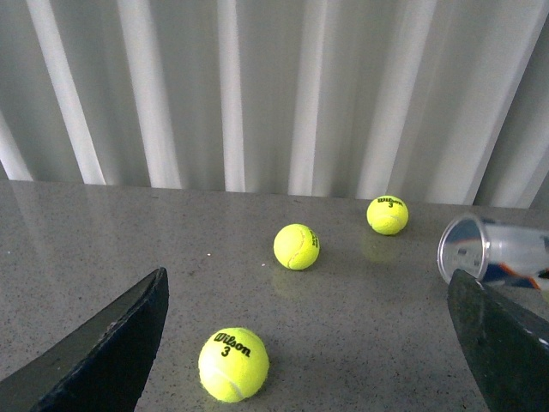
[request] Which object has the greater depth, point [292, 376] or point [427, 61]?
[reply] Point [427, 61].
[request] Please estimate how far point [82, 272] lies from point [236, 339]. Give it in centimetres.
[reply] 28.7 cm.
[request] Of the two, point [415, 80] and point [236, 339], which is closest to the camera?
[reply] Point [236, 339].
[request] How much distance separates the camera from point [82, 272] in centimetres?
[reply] 48.5 cm.
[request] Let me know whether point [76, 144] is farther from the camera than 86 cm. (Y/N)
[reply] N.
